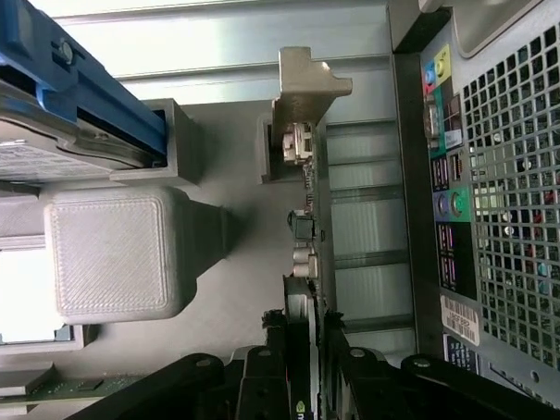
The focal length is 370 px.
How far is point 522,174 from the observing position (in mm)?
130

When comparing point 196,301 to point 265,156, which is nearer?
point 265,156

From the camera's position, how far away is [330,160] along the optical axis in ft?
0.730

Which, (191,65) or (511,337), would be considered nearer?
(511,337)

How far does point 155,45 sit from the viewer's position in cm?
22.3

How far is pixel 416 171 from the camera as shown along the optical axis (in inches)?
7.98

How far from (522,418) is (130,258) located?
88 millimetres

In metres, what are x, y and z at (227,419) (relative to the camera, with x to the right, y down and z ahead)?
(-0.014, 0.057, 0.096)

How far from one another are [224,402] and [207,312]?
0.392 ft

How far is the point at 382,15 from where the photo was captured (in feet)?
0.723

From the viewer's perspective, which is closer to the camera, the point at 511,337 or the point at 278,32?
the point at 511,337

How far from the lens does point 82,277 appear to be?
7.3 centimetres

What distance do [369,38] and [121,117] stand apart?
0.523 feet

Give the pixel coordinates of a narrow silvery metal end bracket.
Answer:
(303, 80)

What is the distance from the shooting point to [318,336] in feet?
0.443

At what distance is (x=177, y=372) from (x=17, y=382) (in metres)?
0.158

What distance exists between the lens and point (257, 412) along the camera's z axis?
0.246 ft

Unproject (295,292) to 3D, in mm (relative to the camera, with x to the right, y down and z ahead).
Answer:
(6, 33, 145)
